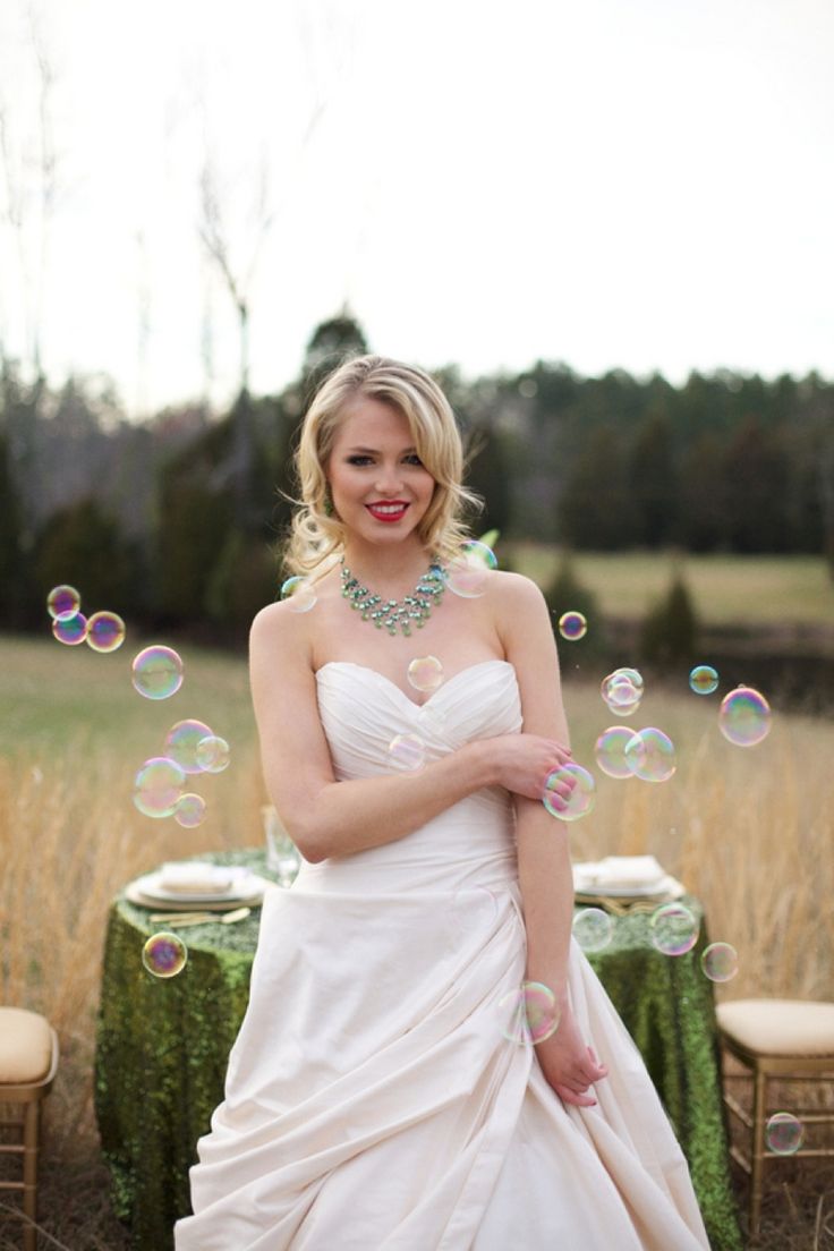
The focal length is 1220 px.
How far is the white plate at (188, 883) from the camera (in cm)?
325.8
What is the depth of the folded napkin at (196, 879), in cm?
326.0
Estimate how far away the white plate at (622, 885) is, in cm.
330.1
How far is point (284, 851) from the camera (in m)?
3.10
